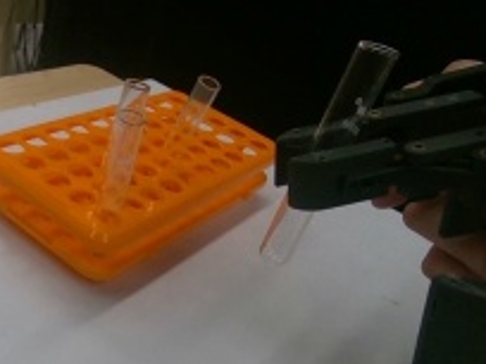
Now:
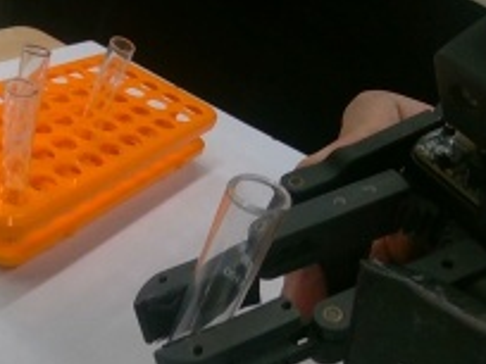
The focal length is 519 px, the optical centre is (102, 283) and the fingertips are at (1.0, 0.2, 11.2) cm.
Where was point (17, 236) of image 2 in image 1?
[108, 253]
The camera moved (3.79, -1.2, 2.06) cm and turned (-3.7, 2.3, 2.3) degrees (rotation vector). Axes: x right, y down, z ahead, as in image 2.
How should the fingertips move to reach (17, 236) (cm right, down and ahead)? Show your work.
In image 1: (108, 253)
Lens distortion: small
Without the rotation = (108, 253) rotated by (3.7, -2.3, -2.3) degrees = (85, 219)
Disparity in x = 85 - 17 = 68 px
Pixels from centre = 85 - 102 = -17 px
Depth = (focal length * move right - pixels from centre * move ahead) / disparity = (519 * 3.79 - (-17) * 2.06) / 68 = (1967.01 - (-35.02)) / 68 = 2002.03 / 68 = 29.4 cm
Right of the camera = (x - centre x) * depth / focal length = (17 - 102) * 29.4 / 519 = -4.8 cm
Down from the camera = (y - centre y) * depth / focal length = (236 - 283) * 29.4 / 519 = -2.7 cm
From the fingertips = (right, down, depth) - fingertips = (-4.8, -2.7, 29.4) - (1.0, 0.2, 11.2) = (-5.8, -2.9, 18.2) cm
Would closing now pinch that exact spot? no
